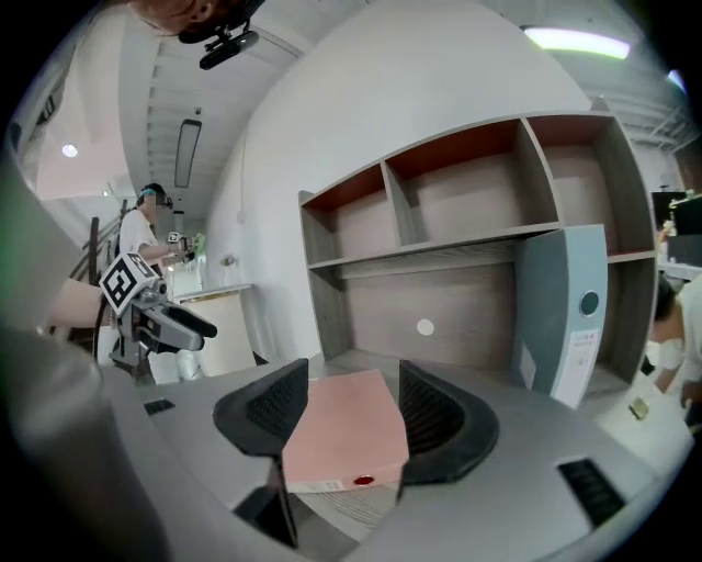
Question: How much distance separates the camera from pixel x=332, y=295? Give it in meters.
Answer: 0.594 m.

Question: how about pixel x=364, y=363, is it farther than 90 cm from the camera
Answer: Nope.

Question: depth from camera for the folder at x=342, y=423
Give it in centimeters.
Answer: 23.3 cm.

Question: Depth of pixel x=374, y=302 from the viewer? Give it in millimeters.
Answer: 546 mm.

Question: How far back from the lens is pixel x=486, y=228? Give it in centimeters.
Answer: 32.0 cm.

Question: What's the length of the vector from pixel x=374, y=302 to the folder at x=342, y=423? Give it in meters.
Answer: 0.368 m.

